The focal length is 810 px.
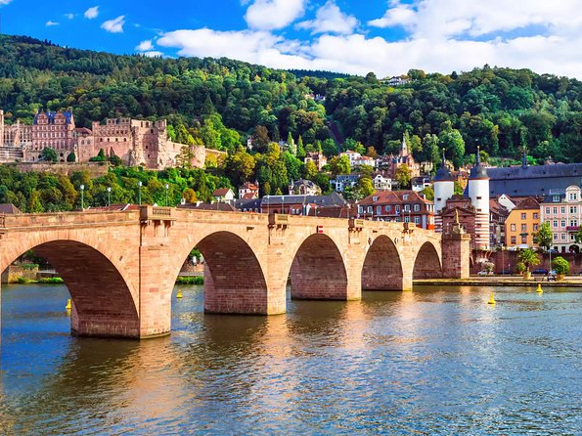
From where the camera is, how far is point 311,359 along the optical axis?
1507 inches

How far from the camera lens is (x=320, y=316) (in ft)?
183

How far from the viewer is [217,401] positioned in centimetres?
2967

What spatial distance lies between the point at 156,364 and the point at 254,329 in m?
12.3

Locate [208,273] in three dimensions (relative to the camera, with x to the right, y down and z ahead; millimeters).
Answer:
(-5496, 3698, 54003)

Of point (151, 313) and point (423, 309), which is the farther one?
point (423, 309)

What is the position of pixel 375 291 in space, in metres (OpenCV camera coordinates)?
(8.17, 7.18, 78.72)

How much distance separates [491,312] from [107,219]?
32.3m

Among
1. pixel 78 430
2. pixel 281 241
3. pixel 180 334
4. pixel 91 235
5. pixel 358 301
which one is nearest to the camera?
pixel 78 430

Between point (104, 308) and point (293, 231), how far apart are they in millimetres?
18658

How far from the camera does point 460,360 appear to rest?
38.8 m

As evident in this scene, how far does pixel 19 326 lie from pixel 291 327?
16.5 m

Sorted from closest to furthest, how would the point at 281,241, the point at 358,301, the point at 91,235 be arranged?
the point at 91,235, the point at 281,241, the point at 358,301

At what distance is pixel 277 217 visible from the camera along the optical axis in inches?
2105

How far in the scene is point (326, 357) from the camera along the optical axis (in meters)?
38.9

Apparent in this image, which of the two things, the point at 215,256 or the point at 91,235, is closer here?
the point at 91,235

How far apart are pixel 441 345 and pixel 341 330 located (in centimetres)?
716

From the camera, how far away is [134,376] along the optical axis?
33.2 metres

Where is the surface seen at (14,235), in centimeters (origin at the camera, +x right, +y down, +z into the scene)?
(-1090, 68, 3167)

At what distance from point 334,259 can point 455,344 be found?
2340cm

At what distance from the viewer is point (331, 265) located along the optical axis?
6676 cm

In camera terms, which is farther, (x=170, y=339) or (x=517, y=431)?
(x=170, y=339)

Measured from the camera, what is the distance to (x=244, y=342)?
42.7 metres
